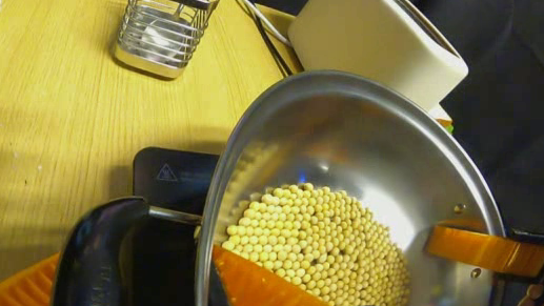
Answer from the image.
### does the black induction cooktop at (173,177) sit further than 15 in away from the lens
No

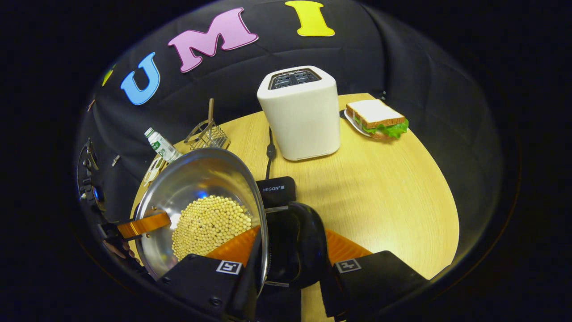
### does the black induction cooktop at (277,190) sit further than 4 in away from the lens
Yes

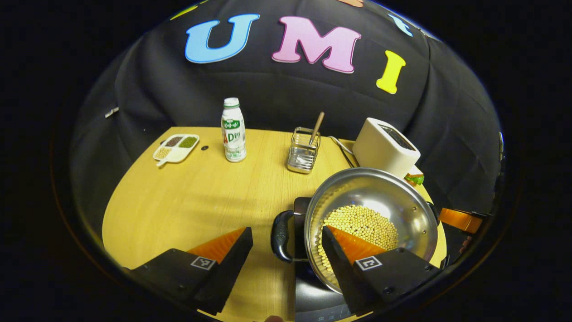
### does the milk bottle at (234,129) sit further than 8.9 in away from the lens
Yes

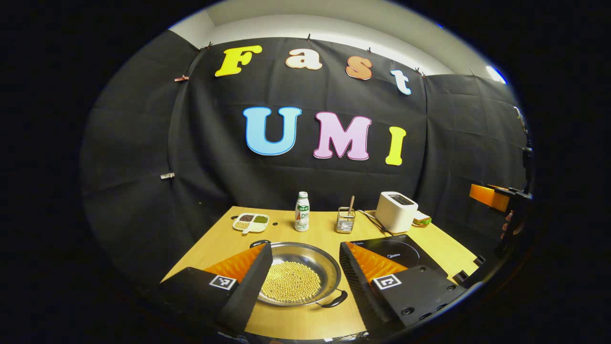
### does the counter at (329,229) sit further than 11 in away from the lens
Yes

